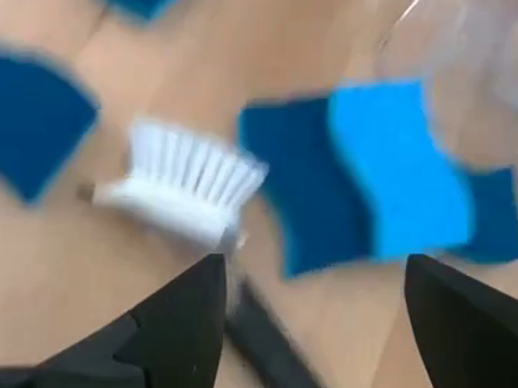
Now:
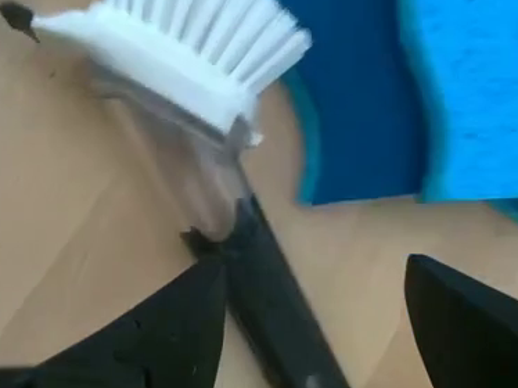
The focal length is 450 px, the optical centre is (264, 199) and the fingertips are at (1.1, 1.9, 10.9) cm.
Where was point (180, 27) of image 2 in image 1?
[180, 180]
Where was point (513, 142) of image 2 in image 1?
[429, 207]
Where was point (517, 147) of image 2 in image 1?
[434, 210]
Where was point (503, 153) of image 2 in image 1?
[424, 216]
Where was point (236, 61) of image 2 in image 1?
[219, 194]
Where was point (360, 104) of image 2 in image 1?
[315, 201]
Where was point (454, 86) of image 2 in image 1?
[377, 177]
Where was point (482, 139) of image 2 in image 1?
[405, 210]
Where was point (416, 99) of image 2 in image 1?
[354, 189]
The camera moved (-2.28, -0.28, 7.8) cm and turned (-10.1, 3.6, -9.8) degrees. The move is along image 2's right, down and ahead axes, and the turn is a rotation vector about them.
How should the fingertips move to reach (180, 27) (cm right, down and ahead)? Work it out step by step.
In image 1: (180, 180)
Lens distortion: small
With the camera's turn undone = (180, 180) rotated by (10.1, -3.6, 9.8) degrees = (159, 81)
Shift in y = 81 - 27 = 54 px
Pixels from centre = 81 - 199 = -118 px
Depth = (focal length * move down - pixels from centre * move ahead) / shift = (450 * (-0.28) - (-118) * 7.8) / 54 = (-126 - (-920.4)) / 54 = 794.4 / 54 = 14.7 cm
Right of the camera = (x - centre x) * depth / focal length = (180 - 264) * 14.7 / 450 = -2.7 cm
Down from the camera = (y - centre y) * depth / focal length = (27 - 199) * 14.7 / 450 = -5.6 cm
From the fingertips = (right, down, depth) - fingertips = (-2.7, -5.6, 14.7) - (1.1, 1.9, 10.9) = (-3.8, -7.5, 3.8) cm
Would the fingertips close on that exact spot? no
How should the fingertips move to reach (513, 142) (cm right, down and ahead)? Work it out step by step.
In image 1: (429, 207)
Lens distortion: small
With the camera's turn undone = (429, 207) rotated by (10.1, -3.6, 9.8) degrees = (402, 154)
Shift in x = 402 - 513 = -111 px
Pixels from centre = 402 - 264 = 138 px
Depth = (focal length * move right - pixels from centre * move ahead) / shift = (450 * (-2.28) - 138 * 7.8) / (-111) = (-1026 - 1076.4) / (-111) = -2102.4 / (-111) = 18.9 cm
Right of the camera = (x - centre x) * depth / focal length = (513 - 264) * 18.9 / 450 = 10.5 cm
Down from the camera = (y - centre y) * depth / focal length = (142 - 199) * 18.9 / 450 = -2.4 cm
From the fingertips = (right, down, depth) - fingertips = (10.5, -2.4, 18.9) - (1.1, 1.9, 10.9) = (9.4, -4.3, 8.0) cm
Would the fingertips close on that exact spot? no
